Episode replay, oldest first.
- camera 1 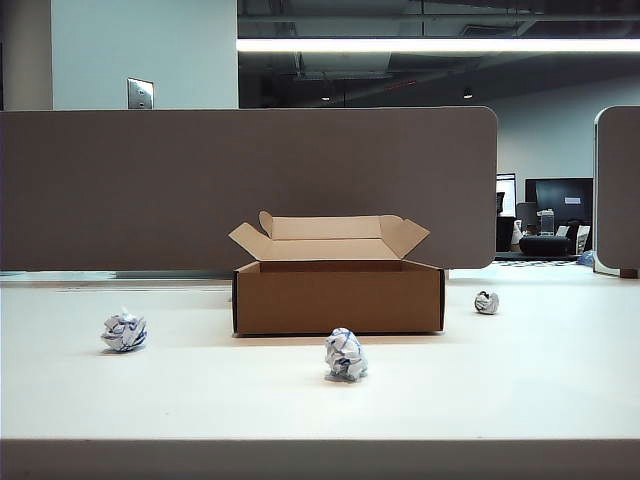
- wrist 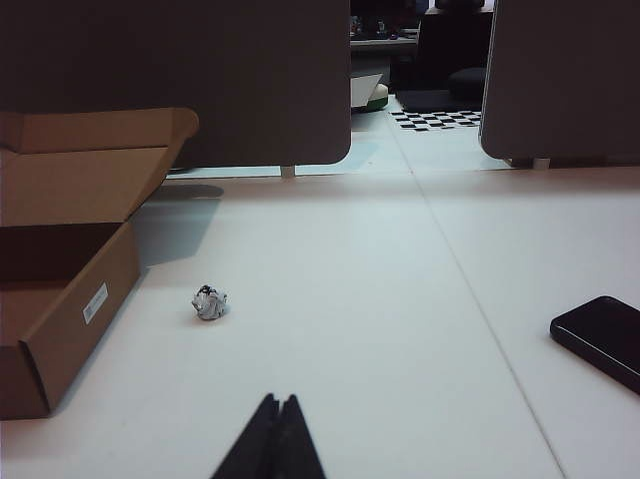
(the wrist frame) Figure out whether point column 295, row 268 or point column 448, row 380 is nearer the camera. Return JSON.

{"answer": "point column 448, row 380"}

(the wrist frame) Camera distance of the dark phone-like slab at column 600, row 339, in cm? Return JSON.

{"answer_cm": 34.2}

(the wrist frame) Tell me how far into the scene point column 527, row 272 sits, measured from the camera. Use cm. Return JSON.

{"answer_cm": 45.2}

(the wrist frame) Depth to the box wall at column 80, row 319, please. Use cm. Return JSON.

{"answer_cm": 34.4}

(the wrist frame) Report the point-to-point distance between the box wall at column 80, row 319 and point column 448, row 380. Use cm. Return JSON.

{"answer_cm": 27.6}

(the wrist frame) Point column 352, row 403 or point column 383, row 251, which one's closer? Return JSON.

{"answer": "point column 352, row 403"}

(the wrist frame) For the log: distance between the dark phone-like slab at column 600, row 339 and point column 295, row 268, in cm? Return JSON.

{"answer_cm": 27.6}

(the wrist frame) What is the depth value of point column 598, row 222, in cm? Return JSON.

{"answer_cm": 54.6}

